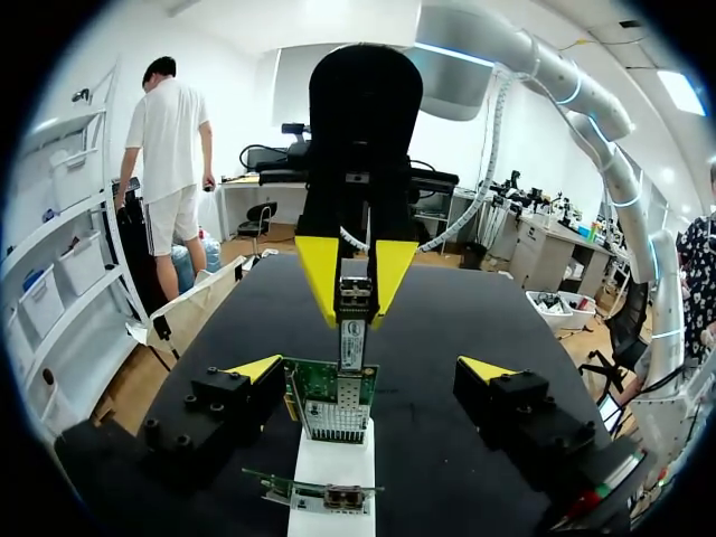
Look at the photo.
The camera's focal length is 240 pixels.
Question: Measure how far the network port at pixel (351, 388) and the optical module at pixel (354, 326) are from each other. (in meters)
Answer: 0.05 m

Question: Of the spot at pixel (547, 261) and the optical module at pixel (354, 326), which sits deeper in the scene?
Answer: the spot at pixel (547, 261)

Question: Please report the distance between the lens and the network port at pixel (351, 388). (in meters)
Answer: 0.14 m

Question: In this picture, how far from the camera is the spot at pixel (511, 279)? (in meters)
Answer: 0.58 m

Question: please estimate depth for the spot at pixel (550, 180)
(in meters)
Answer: 2.26 m

